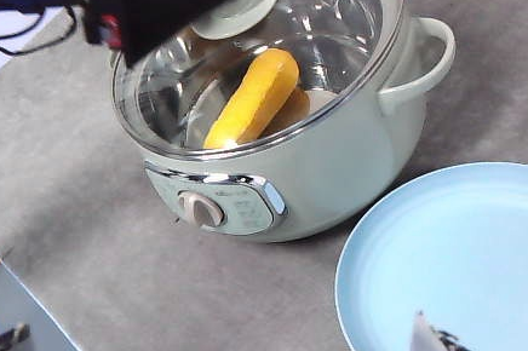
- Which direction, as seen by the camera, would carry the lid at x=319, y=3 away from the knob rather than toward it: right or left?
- Right.
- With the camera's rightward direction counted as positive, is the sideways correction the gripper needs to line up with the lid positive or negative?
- Positive.
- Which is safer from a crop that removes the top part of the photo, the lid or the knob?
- The knob.
